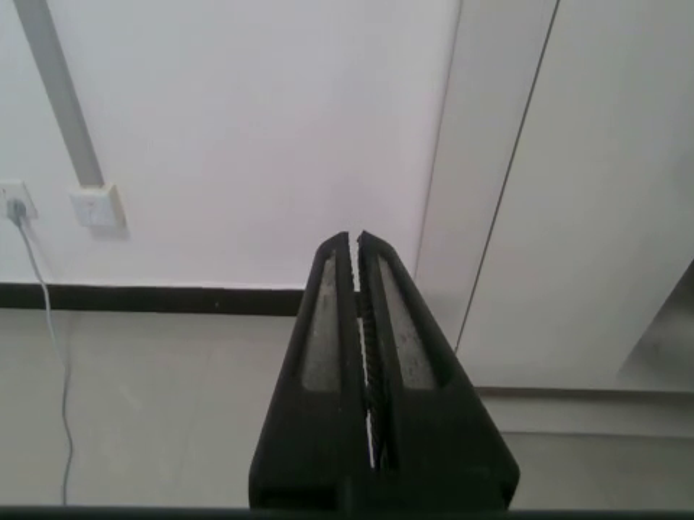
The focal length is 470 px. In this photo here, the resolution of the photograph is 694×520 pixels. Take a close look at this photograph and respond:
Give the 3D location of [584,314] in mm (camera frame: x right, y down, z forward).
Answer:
(288, 66, 590)

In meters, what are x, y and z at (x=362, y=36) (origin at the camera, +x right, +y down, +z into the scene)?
(0.018, -0.294, 0.624)

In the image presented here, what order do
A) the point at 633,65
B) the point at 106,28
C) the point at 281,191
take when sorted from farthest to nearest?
the point at 281,191 → the point at 106,28 → the point at 633,65

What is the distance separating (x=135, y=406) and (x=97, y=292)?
0.236 metres

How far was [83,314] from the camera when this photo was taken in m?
0.875

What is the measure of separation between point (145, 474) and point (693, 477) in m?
0.845

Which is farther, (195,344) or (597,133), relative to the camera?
(195,344)

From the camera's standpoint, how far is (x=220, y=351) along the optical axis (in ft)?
2.747

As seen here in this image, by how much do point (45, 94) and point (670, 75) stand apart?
2.424 ft

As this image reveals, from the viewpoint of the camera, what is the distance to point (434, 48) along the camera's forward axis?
63.4 centimetres

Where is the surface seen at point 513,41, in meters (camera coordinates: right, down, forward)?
(0.146, -0.192, 0.424)

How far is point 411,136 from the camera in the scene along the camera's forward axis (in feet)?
2.305

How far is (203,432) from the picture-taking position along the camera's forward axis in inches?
28.82

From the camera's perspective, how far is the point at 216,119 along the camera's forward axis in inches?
26.64

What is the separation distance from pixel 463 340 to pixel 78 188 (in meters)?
0.624

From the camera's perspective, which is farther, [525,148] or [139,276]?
[139,276]

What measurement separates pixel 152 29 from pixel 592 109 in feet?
1.736

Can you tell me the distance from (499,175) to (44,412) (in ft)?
2.545

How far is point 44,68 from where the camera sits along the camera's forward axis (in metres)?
0.607

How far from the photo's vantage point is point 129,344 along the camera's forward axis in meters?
0.836

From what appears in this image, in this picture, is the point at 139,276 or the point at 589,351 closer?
the point at 589,351

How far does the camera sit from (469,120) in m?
0.550

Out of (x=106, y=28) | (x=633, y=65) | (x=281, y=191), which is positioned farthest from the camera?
(x=281, y=191)
